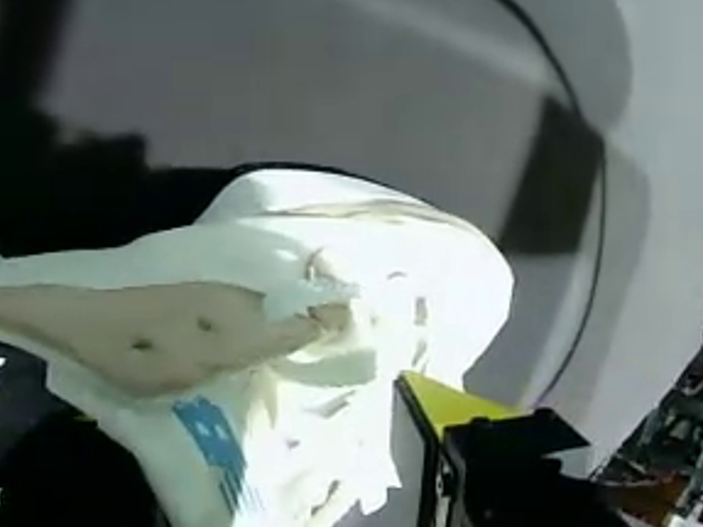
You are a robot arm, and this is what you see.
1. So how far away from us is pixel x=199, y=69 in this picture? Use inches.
6.8 in
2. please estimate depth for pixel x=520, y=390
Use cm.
35.4 cm
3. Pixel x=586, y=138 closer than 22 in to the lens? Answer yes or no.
yes
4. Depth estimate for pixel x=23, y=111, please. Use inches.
5.5 in
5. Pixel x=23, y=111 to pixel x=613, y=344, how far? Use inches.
19.2 in
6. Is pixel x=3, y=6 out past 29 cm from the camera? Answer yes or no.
no
